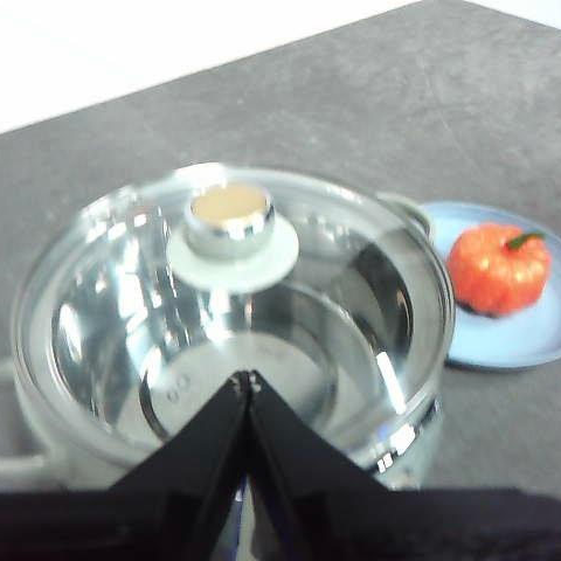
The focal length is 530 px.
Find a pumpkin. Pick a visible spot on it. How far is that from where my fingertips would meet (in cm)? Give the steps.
Where the fingertips would meet: at (245, 388), depth: about 13.3 cm
Pumpkin: at (497, 267), depth: about 41.5 cm
Ahead = object depth - fingertip depth = 41.5 - 13.3 = 28.2 cm
Right of the fingertips: about 19.6 cm
Down from the fingertips: about -3.8 cm
Distance = sqrt(ahead^2 + right^2 + down^2) = sqrt(28.2^2 + 19.6^2 + (-3.8)^2) = 34.6 cm
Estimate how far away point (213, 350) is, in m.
0.42
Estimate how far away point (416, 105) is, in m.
0.72
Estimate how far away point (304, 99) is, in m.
0.75
